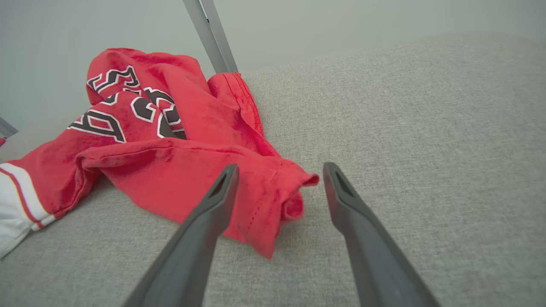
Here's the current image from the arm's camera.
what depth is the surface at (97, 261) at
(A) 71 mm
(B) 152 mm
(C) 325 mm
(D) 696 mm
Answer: B
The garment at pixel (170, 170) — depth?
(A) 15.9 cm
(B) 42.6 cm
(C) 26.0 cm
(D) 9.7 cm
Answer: A
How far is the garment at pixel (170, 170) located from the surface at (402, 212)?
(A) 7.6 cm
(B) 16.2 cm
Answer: B
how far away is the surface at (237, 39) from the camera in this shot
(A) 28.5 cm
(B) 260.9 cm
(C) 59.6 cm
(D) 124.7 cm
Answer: C
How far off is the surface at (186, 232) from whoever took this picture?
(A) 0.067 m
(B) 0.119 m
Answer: A
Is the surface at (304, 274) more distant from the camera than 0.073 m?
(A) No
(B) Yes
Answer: B
